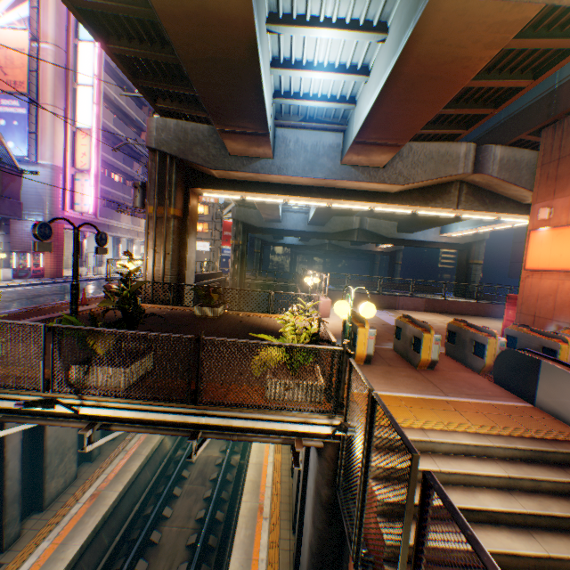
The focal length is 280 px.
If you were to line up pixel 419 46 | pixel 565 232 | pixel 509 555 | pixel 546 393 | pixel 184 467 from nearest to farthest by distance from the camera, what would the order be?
pixel 509 555 → pixel 546 393 → pixel 419 46 → pixel 565 232 → pixel 184 467

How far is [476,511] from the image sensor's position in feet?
12.8

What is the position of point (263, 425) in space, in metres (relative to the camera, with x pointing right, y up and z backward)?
(-0.38, -2.43, -4.93)

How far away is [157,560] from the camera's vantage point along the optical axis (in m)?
9.38

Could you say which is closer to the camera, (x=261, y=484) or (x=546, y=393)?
(x=546, y=393)

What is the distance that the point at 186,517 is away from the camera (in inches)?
434

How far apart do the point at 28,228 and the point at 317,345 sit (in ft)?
92.3

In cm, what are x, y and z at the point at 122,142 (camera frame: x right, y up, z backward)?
(-1862, 1638, -3266)

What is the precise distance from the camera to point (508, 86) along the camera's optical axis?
9602 millimetres

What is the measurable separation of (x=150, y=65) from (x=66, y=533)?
52.6 feet

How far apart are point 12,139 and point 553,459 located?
33.1 m

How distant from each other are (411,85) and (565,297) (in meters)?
8.98

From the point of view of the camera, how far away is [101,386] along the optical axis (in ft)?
16.0

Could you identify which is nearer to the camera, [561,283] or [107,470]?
[561,283]

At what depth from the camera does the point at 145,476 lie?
12.2 meters

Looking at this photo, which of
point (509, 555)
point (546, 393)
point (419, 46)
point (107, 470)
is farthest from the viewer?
point (107, 470)

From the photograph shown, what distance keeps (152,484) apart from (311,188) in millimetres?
15973

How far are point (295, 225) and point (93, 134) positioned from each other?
2171 cm

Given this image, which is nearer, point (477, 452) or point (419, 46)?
point (477, 452)

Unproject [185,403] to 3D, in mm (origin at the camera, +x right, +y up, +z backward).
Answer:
(-1741, -2084, -4996)

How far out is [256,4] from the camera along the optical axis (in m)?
6.05

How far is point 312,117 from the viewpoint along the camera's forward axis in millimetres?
12914

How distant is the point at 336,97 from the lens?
1118 centimetres
